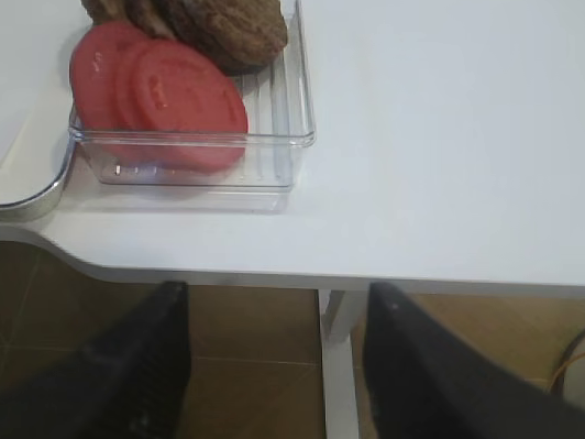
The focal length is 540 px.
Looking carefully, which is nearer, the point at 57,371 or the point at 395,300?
the point at 57,371

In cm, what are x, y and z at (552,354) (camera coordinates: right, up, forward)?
(54.4, -28.3, 114.9)

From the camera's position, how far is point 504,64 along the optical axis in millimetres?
429

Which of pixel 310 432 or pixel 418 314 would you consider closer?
pixel 418 314

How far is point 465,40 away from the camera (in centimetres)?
44.3

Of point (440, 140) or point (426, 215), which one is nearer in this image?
point (426, 215)

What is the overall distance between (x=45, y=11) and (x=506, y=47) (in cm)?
36.1

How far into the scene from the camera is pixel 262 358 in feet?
3.42

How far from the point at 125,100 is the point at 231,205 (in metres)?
0.08

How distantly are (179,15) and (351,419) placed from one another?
0.82m

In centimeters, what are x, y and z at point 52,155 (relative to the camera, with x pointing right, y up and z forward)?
(-14.6, 3.9, 32.3)

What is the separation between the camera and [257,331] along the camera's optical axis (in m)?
1.07

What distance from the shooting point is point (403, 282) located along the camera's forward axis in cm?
31.2

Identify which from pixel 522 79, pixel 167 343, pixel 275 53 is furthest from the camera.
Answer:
pixel 522 79

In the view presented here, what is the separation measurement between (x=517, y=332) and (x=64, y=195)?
108.4cm

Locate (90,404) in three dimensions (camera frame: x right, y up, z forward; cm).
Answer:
(-2.5, -2.3, 6.8)

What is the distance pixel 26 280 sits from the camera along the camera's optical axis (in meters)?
1.08

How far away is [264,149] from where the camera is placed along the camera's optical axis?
0.32 m

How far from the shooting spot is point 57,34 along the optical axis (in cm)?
38.5

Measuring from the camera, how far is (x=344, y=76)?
40.2cm

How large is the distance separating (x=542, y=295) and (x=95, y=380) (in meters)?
0.31

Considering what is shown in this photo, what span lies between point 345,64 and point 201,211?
17.4 cm

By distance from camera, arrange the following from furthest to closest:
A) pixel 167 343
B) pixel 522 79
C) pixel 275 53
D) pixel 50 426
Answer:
1. pixel 522 79
2. pixel 275 53
3. pixel 167 343
4. pixel 50 426
